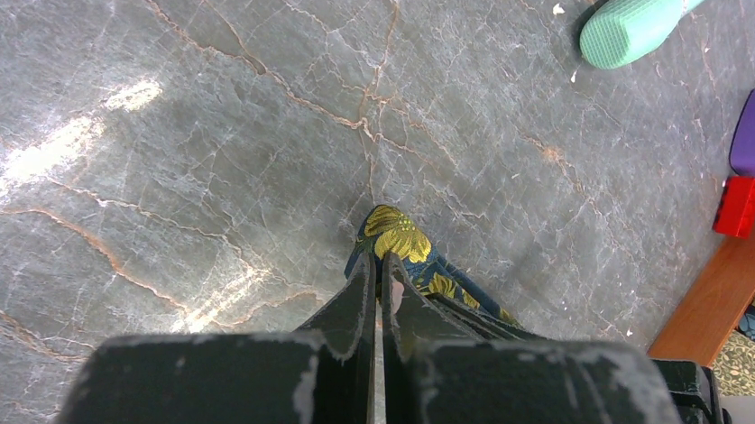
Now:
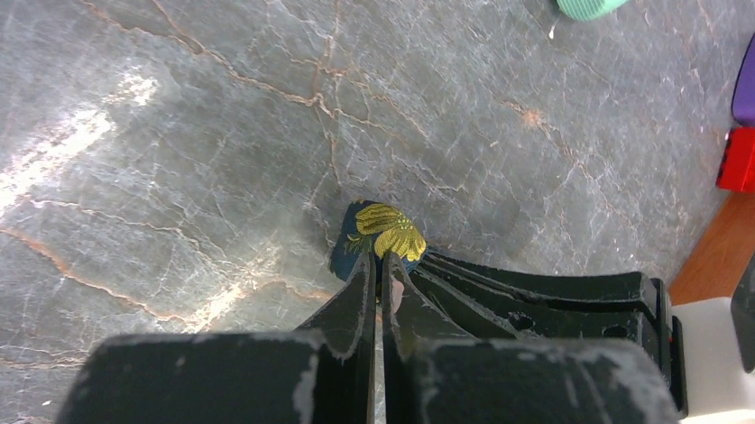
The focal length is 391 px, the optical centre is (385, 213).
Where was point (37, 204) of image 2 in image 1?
[101, 203]
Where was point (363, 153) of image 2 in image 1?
[398, 177]
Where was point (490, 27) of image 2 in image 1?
[519, 68]
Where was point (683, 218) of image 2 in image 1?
[681, 259]
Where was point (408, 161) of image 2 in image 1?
[437, 186]
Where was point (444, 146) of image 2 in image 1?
[470, 175]
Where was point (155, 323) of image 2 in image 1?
[193, 326]
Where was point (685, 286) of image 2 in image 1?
[681, 325]
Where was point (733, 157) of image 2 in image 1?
[729, 204]
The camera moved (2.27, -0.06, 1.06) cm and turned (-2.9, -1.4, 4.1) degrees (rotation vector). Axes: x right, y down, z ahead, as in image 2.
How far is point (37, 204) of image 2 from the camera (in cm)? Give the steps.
In image 1: (101, 203)
Lens distortion: small
Without the rotation = (101, 203) rotated by (2.9, 1.4, -4.1) degrees = (114, 203)
Disparity in x = 114 - 37 = 77 px
Pixels from centre = 114 - 385 = -271 px
Depth = (focal length * move right - pixels from centre * move ahead) / disparity = (391 * 2.27 - (-271) * 1.06) / 77 = (887.57 - (-287.26)) / 77 = 1174.83 / 77 = 15.3 cm
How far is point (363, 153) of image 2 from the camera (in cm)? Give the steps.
In image 1: (398, 177)
Lens distortion: small
Without the rotation = (398, 177) rotated by (2.9, 1.4, -4.1) degrees = (404, 156)
Disparity in x = 404 - 363 = 41 px
Pixels from centre = 404 - 385 = 19 px
Depth = (focal length * move right - pixels from centre * move ahead) / disparity = (391 * 2.27 - 19 * 1.06) / 41 = (887.57 - 20.14) / 41 = 867.43 / 41 = 21.2 cm
